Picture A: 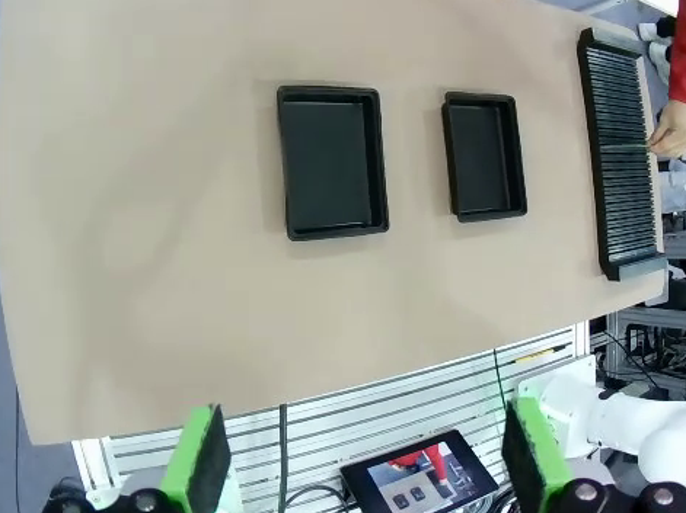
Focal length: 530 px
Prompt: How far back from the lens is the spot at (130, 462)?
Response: ~700 mm

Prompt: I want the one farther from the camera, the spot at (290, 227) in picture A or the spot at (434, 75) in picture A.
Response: the spot at (434, 75) in picture A

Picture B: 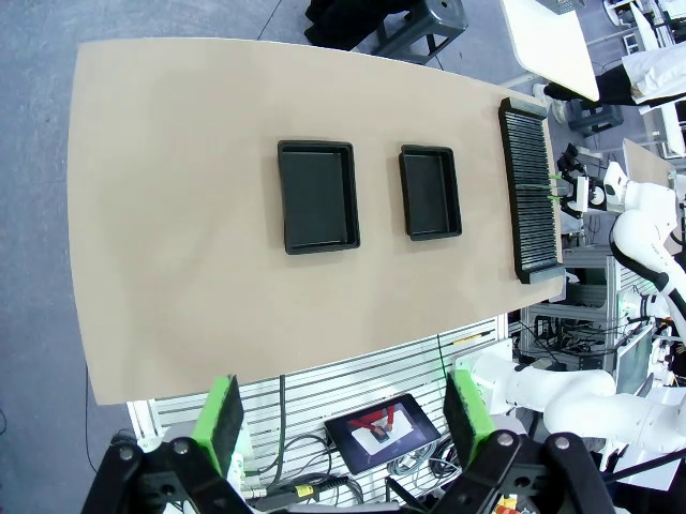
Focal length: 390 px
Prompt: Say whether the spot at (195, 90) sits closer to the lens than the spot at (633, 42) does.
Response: yes

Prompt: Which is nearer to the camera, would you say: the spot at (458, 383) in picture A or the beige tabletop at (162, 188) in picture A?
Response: the beige tabletop at (162, 188) in picture A

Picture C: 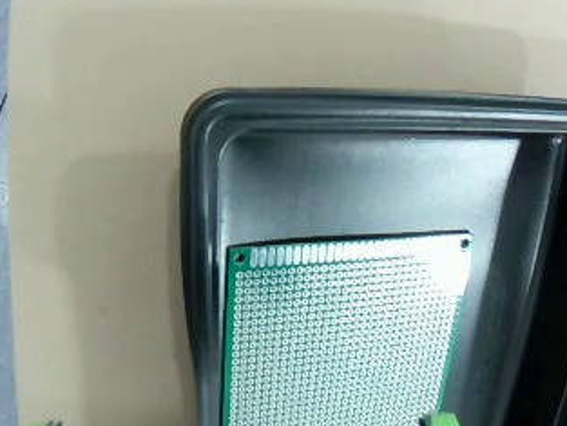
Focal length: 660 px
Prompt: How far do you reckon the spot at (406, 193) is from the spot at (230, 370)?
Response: ~73 mm

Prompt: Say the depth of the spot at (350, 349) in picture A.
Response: ~692 mm

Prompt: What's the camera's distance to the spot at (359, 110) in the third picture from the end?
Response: ~681 mm

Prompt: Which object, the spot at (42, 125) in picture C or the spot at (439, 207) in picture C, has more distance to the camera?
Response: the spot at (439, 207) in picture C

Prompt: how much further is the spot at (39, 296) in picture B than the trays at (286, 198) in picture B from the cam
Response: ~485 mm

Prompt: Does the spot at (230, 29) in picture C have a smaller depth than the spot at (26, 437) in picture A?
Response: yes

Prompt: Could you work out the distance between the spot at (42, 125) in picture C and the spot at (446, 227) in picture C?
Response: ~123 mm

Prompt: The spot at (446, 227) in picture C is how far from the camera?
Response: ~200 mm

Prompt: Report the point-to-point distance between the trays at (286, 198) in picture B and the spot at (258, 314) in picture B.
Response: ~196 mm

